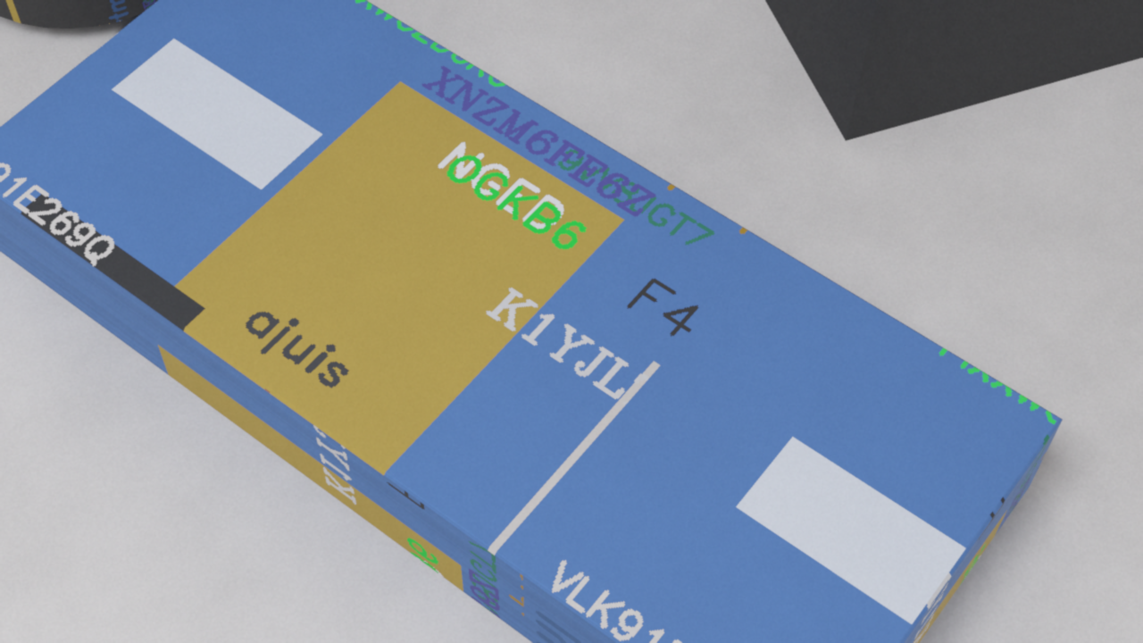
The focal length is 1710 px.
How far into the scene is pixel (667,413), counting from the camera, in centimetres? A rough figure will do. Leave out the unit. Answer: 39
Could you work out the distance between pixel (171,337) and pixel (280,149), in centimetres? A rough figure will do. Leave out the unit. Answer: 6
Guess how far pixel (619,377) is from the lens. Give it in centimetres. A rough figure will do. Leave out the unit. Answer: 39
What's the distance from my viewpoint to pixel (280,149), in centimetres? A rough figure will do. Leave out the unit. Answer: 43
